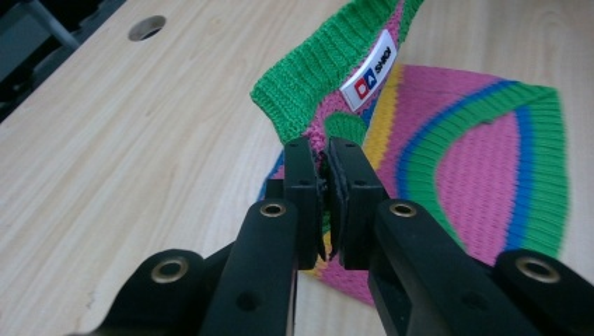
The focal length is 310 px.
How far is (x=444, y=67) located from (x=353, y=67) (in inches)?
5.31

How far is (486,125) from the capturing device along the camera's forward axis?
0.189 metres

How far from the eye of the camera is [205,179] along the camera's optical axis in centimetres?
22.1

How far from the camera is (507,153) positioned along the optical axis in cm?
17.8

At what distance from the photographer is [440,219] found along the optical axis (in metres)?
0.166

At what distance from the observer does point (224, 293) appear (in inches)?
2.07

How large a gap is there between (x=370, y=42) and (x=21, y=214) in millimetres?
290

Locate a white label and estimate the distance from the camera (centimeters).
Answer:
(369, 70), 12.7 centimeters

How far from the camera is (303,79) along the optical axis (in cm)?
11.2

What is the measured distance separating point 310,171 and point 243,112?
0.572 feet

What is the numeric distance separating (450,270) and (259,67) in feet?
0.826

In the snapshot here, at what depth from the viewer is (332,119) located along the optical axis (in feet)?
0.407

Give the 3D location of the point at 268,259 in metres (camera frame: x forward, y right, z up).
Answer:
(0.060, -0.006, -0.018)

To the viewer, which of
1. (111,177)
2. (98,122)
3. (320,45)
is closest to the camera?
(320,45)

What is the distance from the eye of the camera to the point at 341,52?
119 millimetres

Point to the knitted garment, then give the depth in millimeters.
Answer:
(456, 161), 182 millimeters

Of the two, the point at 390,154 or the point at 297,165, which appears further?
the point at 390,154

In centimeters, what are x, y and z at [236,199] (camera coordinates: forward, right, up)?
(20.6, -4.1, -2.1)

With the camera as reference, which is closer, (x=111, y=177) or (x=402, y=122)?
(x=402, y=122)
